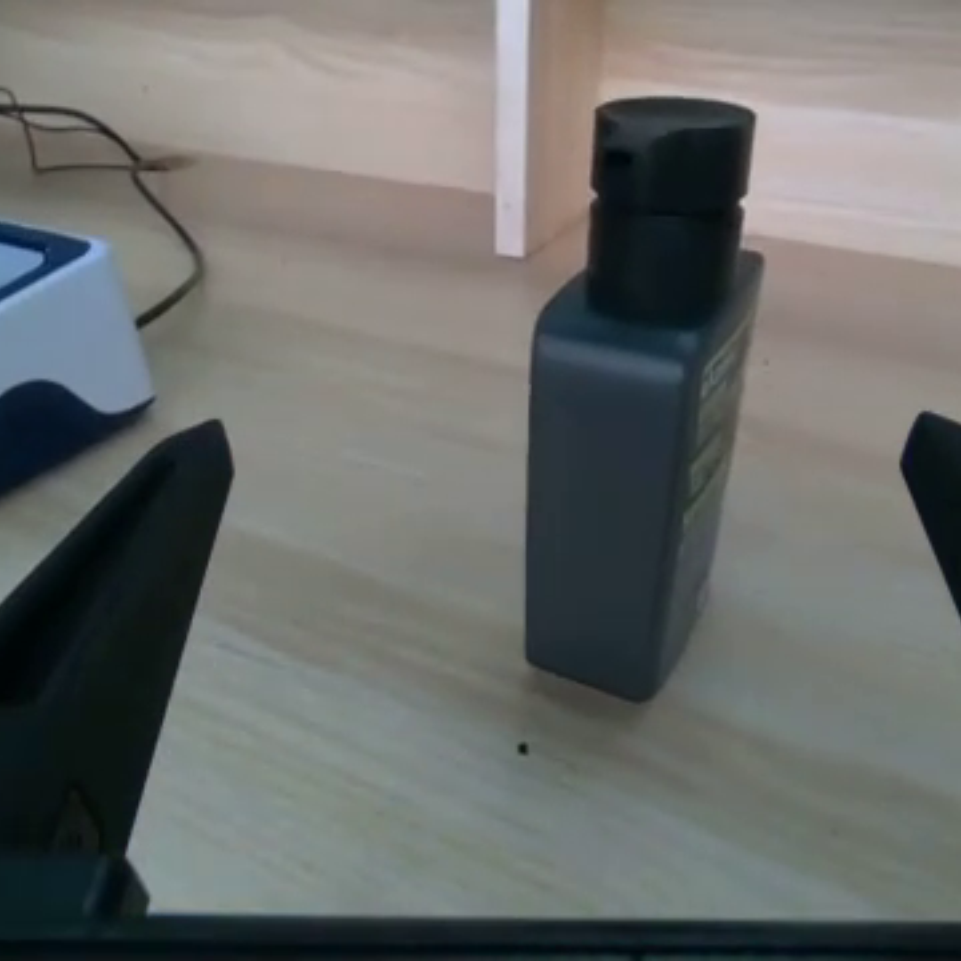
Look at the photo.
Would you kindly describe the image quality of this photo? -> The photo is somewhat soft and slightly dim, but the main objects are still easy to make out.
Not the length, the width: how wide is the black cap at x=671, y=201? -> ~2.7cm.
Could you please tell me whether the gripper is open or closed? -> It is open
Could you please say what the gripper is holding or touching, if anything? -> Nothing at the moment
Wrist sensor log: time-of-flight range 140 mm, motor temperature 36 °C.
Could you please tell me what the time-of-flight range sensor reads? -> The time-of-flight range sensor reads 140 mm.
